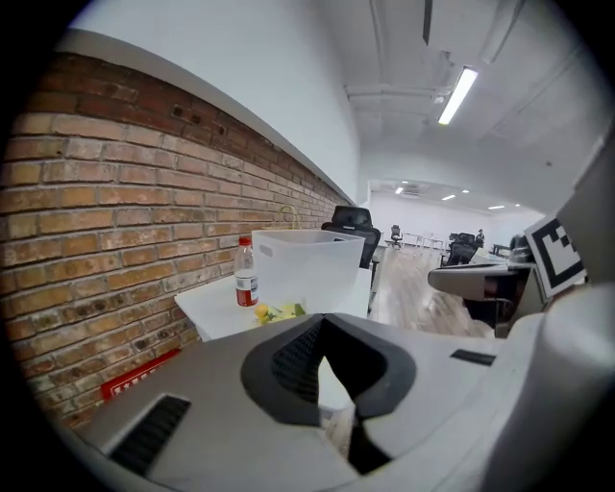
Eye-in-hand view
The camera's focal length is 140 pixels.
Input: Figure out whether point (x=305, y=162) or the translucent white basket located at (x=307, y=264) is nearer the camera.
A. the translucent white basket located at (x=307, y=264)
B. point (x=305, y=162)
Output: A
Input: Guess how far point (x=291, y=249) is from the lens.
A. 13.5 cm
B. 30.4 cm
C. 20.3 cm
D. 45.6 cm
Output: B
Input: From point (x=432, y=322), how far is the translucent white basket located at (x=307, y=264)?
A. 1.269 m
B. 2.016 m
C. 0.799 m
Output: B
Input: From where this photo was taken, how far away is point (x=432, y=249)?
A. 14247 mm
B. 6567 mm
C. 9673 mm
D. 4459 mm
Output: D
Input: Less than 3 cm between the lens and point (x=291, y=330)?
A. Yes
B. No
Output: B
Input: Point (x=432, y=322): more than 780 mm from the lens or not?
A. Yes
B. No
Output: A
